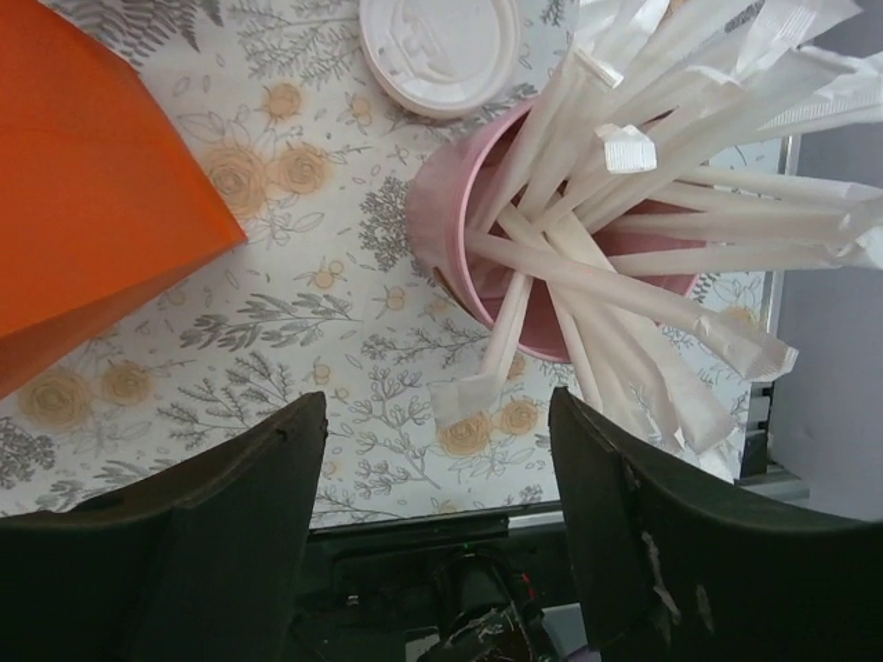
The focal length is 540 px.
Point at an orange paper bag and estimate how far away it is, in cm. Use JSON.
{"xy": [112, 213], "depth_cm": 16.8}
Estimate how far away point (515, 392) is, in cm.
38.4
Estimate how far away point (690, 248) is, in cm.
20.9
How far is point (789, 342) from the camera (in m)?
0.437
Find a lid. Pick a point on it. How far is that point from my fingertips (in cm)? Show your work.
Where the fingertips would meet: at (436, 406), depth ≈ 14.9 cm
Lid: at (439, 55), depth ≈ 30.3 cm
Ahead = object depth - fingertip depth = 30.3 - 14.9 = 15.4 cm
Right of the fingertips ≈ 0.0 cm
Down from the fingertips ≈ -17.7 cm
Distance = sqrt(ahead^2 + right^2 + down^2) = sqrt(15.4^2 + 0.0^2 + (-17.7)^2) = 23.5 cm
